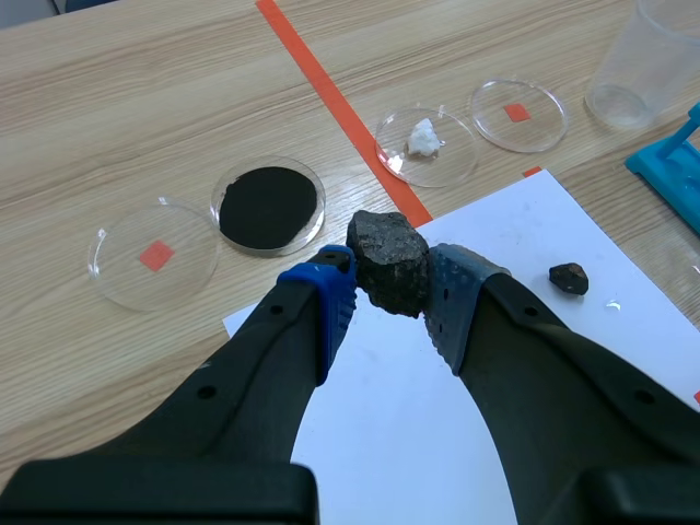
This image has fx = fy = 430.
The white paper located at column 481, row 235 is how far from the camera in centimetres? Answer in JSON. Answer: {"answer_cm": 34.0}
Next: point column 491, row 156 or point column 159, row 447, which is closer to the camera? Answer in JSON. Answer: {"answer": "point column 159, row 447"}
Tell me which of point column 550, row 438 and point column 413, row 43 sits nearer to the lens. Answer in JSON. Answer: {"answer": "point column 550, row 438"}
What is the distance between the camera and point column 214, row 118 in centimetres? Answer in JSON. Answer: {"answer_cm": 38.3}
Is the gap between the camera and point column 662, row 16 smaller than 27 cm? Answer in JSON. Answer: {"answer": false}
Calculate the distance from point column 413, row 43 to point column 550, row 438. In centimetres, please. Answer in JSON. Answer: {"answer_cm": 44.9}
Estimate how far the white paper located at column 481, row 235 lies from point column 491, row 156 in the physical scene. In centimetres, please. Answer in JSON. Answer: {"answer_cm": 8.5}
